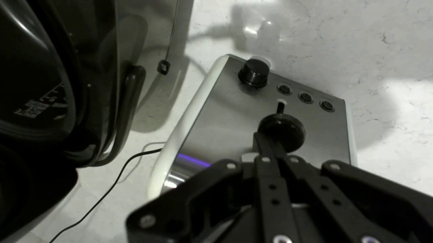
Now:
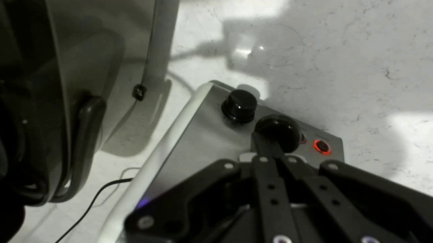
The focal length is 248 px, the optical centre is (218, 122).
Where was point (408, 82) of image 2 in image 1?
[402, 45]
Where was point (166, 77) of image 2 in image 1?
[184, 55]
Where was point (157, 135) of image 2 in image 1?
[177, 109]
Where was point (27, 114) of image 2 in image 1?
[91, 79]
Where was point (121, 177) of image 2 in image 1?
[142, 151]
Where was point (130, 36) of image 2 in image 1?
[160, 14]
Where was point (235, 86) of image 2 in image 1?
[248, 58]
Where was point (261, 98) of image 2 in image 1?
[271, 68]
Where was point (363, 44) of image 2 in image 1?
[362, 12]
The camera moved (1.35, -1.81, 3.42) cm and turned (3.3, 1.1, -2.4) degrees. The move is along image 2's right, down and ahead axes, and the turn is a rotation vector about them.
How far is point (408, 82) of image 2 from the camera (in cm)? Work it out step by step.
In image 1: (402, 45)
Lens distortion: small
Without the rotation = (402, 45) rotated by (-3.3, -1.1, 2.4) degrees = (395, 69)
Disparity in x = 395 - 408 = -13 px
Pixels from centre = 395 - 218 = 177 px
Depth = (focal length × move right - pixels from centre × move ahead) / disparity = (248 × 1.35 - 177 × 3.42) / (-13) = (334.8 - 605.34) / (-13) = -270.54 / (-13) = 20.8 cm
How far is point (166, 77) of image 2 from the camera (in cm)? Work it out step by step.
In image 1: (184, 55)
Lens distortion: small
Without the rotation = (184, 55) rotated by (-3.3, -1.1, 2.4) degrees = (182, 69)
Disparity in x = 182 - 166 = 16 px
Pixels from centre = 182 - 218 = -36 px
Depth = (focal length × move right - pixels from centre × move ahead) / disparity = (248 × 1.35 - (-36) × 3.42) / 16 = (334.8 - (-123.12)) / 16 = 457.92 / 16 = 28.6 cm
